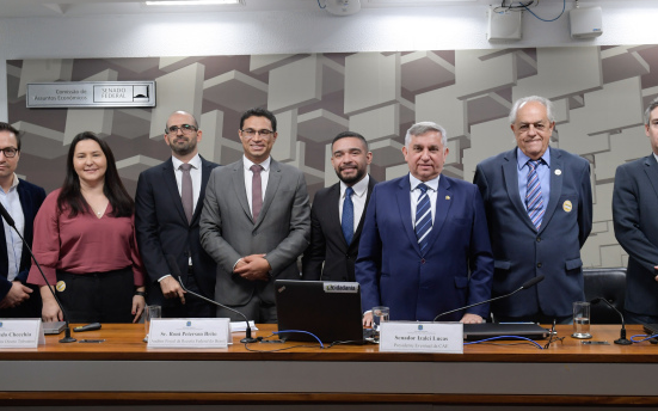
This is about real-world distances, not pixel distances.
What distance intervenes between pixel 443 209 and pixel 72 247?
1.72m

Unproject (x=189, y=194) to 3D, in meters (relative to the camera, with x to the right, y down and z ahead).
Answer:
(-0.73, -0.06, 3.35)

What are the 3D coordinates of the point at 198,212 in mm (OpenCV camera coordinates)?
(-676, 34, 3306)

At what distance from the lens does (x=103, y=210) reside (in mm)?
3085

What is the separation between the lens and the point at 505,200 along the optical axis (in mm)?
2713

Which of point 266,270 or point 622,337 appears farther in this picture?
point 266,270

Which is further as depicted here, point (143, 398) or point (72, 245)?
point (72, 245)

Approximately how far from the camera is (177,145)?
3402 millimetres

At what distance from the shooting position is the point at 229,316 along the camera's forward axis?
2.97 metres

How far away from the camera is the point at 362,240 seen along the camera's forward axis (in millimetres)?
2776

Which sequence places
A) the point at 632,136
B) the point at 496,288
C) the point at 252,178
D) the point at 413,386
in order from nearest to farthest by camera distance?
1. the point at 413,386
2. the point at 496,288
3. the point at 252,178
4. the point at 632,136

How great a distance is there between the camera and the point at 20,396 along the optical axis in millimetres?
1970

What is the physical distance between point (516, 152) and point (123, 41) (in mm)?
2942

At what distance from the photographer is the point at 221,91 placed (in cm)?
434

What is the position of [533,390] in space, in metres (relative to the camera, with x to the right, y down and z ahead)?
(0.60, 0.54, 1.81)

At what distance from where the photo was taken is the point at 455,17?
4249 millimetres

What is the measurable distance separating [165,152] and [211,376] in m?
2.68

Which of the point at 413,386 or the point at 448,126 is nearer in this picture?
the point at 413,386

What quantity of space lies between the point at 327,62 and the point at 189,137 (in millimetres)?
1310

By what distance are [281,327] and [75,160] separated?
162 cm

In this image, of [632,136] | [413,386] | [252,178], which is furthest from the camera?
[632,136]

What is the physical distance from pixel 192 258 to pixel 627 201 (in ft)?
6.88

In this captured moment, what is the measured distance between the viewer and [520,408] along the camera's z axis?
6.01 feet
